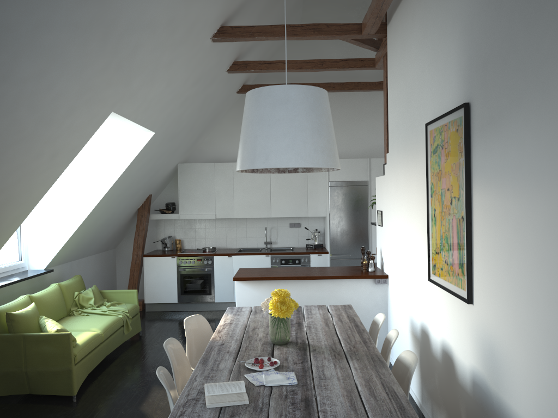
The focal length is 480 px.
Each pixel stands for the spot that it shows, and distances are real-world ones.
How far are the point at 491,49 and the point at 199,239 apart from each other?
647cm

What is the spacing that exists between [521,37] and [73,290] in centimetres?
542

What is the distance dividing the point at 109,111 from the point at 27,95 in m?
1.21

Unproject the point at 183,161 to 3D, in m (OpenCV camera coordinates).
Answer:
(-1.60, -0.80, 8.11)

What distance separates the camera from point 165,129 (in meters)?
6.08

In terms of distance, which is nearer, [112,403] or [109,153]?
[112,403]

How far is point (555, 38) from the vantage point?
1926 millimetres

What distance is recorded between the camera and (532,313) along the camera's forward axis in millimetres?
2148

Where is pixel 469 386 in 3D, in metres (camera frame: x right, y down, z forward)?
(1.15, 1.07, 2.91)

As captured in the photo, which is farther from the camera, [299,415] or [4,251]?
[4,251]

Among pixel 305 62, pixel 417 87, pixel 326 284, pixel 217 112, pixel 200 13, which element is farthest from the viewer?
pixel 217 112

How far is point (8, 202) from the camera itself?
3.94 m

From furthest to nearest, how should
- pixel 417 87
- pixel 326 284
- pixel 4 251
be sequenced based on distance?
pixel 4 251, pixel 326 284, pixel 417 87

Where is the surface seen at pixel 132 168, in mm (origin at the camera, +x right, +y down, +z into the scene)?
(-1832, -508, 6052)

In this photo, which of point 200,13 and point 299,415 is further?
point 200,13

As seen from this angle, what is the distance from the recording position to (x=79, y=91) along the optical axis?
12.0 ft

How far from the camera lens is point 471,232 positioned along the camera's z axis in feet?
9.27

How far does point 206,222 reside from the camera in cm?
832

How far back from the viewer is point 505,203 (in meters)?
2.39

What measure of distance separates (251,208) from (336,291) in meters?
2.92

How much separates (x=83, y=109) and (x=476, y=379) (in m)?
3.45

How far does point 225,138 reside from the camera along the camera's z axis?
8.28 metres

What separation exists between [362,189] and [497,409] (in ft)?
16.9
